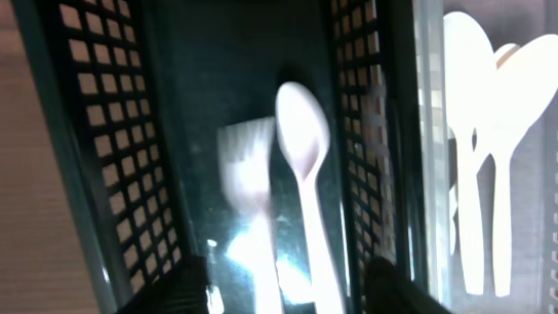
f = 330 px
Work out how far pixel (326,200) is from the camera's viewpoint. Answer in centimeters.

20.8

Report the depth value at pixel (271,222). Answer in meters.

0.209

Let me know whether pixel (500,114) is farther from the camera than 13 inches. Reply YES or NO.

NO

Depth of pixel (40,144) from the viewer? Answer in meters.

0.200

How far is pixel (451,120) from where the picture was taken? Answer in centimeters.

19.5

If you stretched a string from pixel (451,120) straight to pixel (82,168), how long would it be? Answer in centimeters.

19.0

